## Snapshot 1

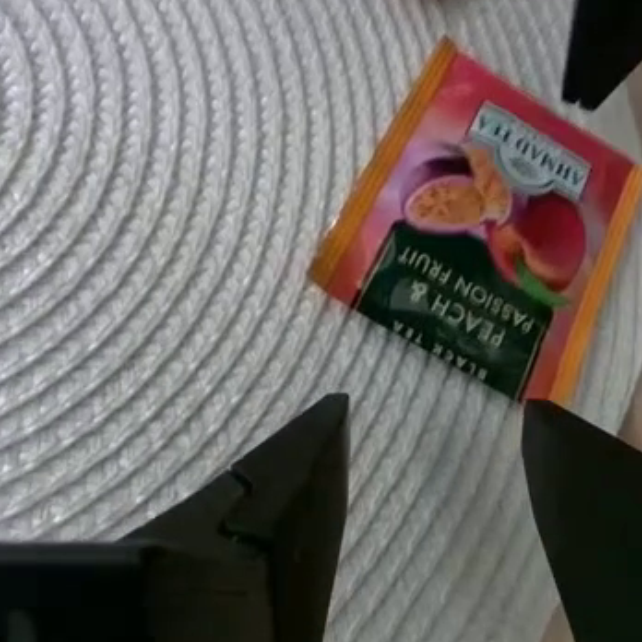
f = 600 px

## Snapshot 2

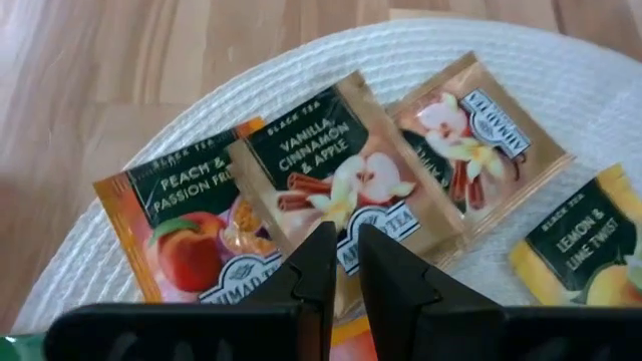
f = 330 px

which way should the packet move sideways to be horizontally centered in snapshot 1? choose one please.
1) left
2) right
1
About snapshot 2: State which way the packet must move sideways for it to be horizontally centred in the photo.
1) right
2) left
2
